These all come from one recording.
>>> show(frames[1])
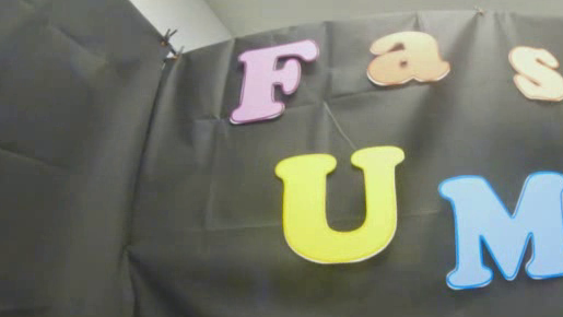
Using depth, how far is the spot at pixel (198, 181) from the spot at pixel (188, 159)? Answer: 10 cm
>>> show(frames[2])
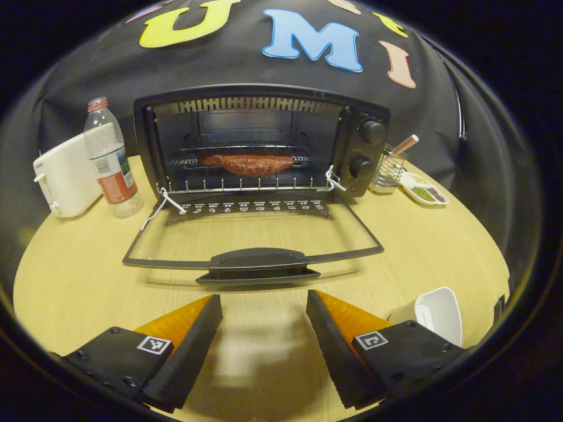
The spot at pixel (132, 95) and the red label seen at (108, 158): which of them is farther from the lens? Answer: the spot at pixel (132, 95)
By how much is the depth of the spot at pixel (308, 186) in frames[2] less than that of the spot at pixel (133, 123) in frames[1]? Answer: 88 cm
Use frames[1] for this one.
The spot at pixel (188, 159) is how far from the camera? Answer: 115 cm
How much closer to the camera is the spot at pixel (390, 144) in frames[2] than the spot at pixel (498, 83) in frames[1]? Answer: 31 cm
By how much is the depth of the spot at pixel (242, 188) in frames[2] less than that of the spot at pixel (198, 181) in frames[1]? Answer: 83 cm
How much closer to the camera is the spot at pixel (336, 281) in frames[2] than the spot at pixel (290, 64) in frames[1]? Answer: 106 cm
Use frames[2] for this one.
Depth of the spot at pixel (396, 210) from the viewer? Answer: 33 cm
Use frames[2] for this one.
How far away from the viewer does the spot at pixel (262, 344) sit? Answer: 13 cm
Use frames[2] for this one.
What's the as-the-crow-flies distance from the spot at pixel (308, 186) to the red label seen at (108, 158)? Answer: 32 cm
